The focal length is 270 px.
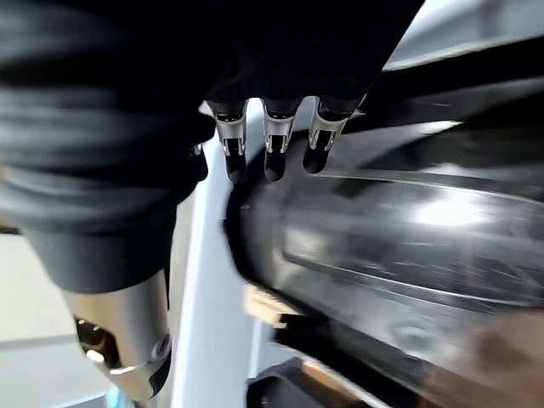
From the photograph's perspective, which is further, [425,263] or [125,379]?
[425,263]

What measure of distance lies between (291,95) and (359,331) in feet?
0.447

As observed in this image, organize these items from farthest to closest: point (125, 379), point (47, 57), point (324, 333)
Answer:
point (324, 333) > point (125, 379) > point (47, 57)

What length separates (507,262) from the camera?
0.112 m

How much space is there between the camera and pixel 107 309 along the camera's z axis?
0.198 ft

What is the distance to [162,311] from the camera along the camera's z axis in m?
0.069

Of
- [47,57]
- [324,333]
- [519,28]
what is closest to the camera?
[47,57]

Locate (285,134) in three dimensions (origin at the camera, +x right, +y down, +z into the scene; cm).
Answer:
(1.3, -4.2, 13.7)

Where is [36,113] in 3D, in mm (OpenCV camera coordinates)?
(-33, -15, 40)

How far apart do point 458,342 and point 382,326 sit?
0.111 feet

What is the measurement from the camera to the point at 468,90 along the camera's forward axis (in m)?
0.118

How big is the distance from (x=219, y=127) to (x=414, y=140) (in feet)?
0.321

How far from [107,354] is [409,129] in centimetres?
15.4

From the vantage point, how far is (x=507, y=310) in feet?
0.368

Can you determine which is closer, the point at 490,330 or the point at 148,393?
the point at 148,393

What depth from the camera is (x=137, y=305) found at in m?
0.062

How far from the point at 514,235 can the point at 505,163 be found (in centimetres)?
3.0

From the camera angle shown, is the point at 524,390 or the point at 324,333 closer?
the point at 524,390

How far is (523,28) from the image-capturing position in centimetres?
9.9

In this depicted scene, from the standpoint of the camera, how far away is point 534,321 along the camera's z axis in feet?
0.351

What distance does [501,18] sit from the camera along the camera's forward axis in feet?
0.332

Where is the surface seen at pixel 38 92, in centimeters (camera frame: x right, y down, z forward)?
(-3.2, -1.8, 3.8)

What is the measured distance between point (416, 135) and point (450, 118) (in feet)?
0.048
